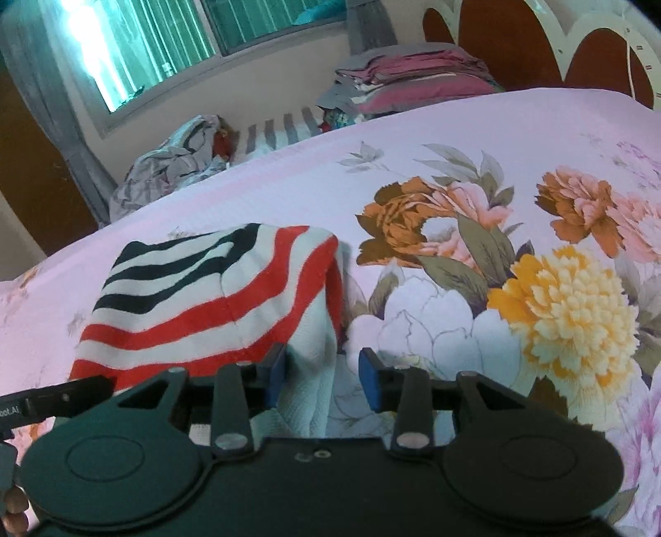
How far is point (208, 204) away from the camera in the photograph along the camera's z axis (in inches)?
14.12

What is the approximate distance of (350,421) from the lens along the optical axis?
0.152 meters

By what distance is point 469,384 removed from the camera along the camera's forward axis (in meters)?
0.078

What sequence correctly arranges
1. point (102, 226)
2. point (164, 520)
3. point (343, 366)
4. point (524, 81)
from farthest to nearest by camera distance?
point (102, 226), point (524, 81), point (343, 366), point (164, 520)

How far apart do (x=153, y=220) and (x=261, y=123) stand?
1.338 meters

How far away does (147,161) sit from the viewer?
1085 millimetres

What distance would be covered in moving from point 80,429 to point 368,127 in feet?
1.391

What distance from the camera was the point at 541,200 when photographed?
0.204 meters

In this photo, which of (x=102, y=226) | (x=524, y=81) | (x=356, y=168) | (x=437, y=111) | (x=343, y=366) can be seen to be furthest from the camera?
(x=102, y=226)

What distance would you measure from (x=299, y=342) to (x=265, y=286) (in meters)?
0.056

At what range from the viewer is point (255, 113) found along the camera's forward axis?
148.9 cm

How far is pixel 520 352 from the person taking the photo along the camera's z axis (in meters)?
0.143

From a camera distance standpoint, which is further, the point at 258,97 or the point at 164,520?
the point at 258,97

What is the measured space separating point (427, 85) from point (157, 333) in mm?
838

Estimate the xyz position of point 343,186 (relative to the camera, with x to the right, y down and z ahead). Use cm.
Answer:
(2.2, -9.3, 29.8)

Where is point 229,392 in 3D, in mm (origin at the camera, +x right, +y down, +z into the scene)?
(-24, 30, 75)

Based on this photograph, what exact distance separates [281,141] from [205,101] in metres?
0.647

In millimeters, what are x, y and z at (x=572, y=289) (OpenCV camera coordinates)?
(164, 7, 150)

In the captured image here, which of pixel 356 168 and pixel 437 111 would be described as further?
pixel 437 111

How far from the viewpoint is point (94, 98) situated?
120.7 centimetres

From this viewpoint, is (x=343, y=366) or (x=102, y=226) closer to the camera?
(x=343, y=366)

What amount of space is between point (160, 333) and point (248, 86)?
1.638 meters

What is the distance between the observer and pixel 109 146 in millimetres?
1422
